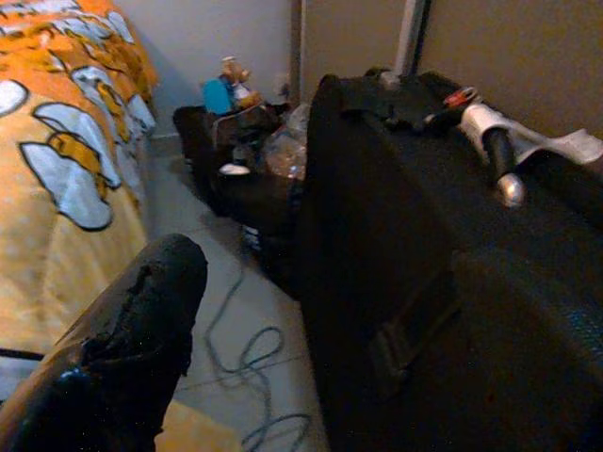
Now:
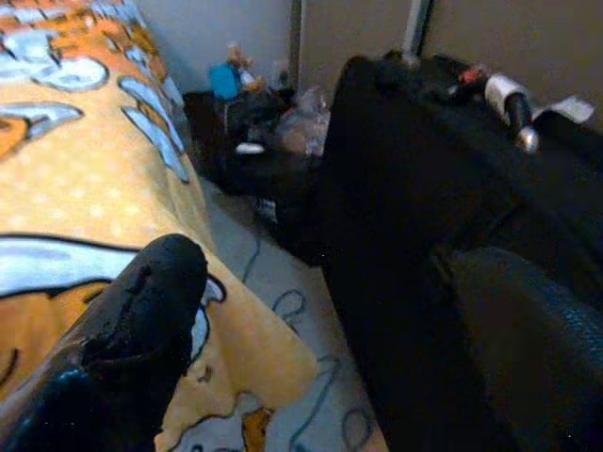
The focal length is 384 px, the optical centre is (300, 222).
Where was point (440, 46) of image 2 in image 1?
[433, 62]
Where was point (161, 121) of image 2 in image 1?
[87, 154]
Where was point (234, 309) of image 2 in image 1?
hidden
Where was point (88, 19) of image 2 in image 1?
[43, 36]
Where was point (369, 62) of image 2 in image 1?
[338, 83]
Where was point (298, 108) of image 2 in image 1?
[286, 127]
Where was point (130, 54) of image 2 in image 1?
[80, 74]
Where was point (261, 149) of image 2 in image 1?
[245, 171]
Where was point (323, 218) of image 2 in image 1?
[302, 252]
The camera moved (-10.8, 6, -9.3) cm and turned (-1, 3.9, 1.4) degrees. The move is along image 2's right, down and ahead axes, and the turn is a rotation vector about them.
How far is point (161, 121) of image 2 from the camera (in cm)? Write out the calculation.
Match in image 1: (87, 154)
Lens distortion: small
Without the rotation = (87, 154) rotated by (1, -3.9, -1.4) degrees = (49, 150)
Disparity in x = 49 − 161 = -112 px
Pixels from centre = 49 − 300 = -251 px
Depth = (focal length × move right − pixels from centre × move ahead) ÷ disparity = (384 × (-10.8) − (-251) × (-9.3)) ÷ (-112) = (-4147.2 − 2334.3) ÷ (-112) = -6481.5 ÷ (-112) = 57.9 cm
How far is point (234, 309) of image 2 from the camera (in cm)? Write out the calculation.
Match in image 1: hidden, so can't triangulate
Estimated depth ≈ 39.7 cm
